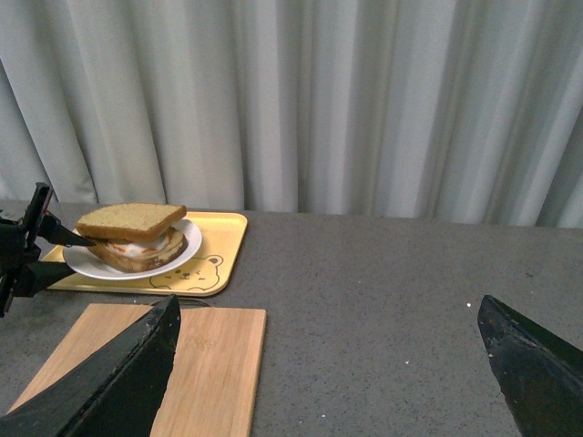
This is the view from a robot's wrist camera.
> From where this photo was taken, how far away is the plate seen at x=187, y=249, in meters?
0.553 meters
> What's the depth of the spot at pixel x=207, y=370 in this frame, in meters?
0.391 meters
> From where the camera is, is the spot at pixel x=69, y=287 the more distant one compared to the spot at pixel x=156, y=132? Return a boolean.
False
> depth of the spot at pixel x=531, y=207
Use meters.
0.686 meters
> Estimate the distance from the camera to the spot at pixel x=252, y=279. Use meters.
0.550 meters
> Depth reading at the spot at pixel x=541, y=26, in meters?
0.544 meters
